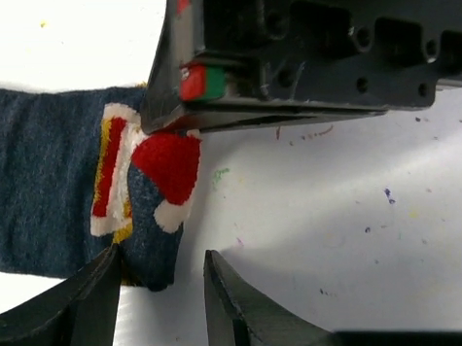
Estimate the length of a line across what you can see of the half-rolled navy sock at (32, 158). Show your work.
True size ~ 7.7 cm
Endpoints: (31, 273), (33, 94)
Apparent size = sqrt((33 - 31)**2 + (273 - 94)**2) = 179 px
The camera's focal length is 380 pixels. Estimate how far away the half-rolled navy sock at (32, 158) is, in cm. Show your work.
Distance from the camera = focal length * true size / apparent size = 380 * 7.7 / 179 = 16.3 cm
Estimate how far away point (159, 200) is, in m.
0.142
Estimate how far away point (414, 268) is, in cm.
15.0
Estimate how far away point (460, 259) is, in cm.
14.8
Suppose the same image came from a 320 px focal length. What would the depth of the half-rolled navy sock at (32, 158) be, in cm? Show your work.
Distance from the camera = focal length * true size / apparent size = 320 * 7.7 / 179 = 13.8 cm
